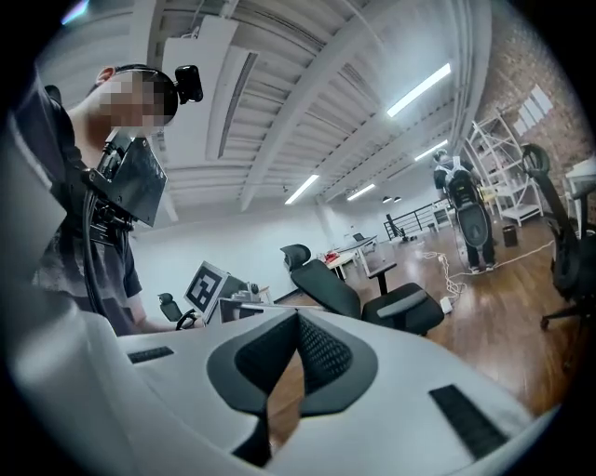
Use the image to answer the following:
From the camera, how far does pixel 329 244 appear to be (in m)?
5.121

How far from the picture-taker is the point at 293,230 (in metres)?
4.431

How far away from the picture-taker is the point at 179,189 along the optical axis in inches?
86.15

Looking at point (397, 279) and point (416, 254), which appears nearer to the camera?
point (397, 279)

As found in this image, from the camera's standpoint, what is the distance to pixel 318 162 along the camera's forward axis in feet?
10.547

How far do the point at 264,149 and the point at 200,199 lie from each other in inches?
78.24

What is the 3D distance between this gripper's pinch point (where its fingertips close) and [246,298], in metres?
0.119

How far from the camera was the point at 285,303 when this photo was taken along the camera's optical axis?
127.26 inches

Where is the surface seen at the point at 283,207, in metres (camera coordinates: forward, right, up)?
(4.463, -0.431, 0.898)

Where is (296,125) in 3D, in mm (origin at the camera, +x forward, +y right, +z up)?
(1944, -5, 1787)

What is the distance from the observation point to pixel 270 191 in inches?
153.26

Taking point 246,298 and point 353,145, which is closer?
point 246,298

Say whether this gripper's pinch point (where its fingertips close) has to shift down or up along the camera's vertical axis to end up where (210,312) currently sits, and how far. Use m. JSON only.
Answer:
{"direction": "down", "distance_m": 0.044}

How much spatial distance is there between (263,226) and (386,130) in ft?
13.324

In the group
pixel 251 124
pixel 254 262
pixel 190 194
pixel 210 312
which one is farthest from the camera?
pixel 254 262

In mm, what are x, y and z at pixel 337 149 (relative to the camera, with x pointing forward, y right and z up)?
(2837, 926, 1970)

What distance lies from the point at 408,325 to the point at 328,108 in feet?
8.928

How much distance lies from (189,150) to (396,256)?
15.865 ft

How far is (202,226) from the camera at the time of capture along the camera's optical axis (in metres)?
3.003

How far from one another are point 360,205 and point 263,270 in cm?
428.0

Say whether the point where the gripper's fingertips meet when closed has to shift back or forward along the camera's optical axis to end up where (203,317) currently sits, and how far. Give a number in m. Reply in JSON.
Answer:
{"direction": "forward", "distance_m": 0.037}

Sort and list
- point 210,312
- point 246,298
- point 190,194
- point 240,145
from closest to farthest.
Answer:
1. point 210,312
2. point 246,298
3. point 240,145
4. point 190,194

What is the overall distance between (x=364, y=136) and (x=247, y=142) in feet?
7.345

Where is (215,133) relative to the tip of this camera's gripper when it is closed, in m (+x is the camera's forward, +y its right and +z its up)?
(1.157, -0.924, 1.225)

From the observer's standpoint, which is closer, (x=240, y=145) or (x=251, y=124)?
(x=251, y=124)

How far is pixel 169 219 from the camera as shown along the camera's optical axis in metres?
2.571

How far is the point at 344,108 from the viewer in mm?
1768
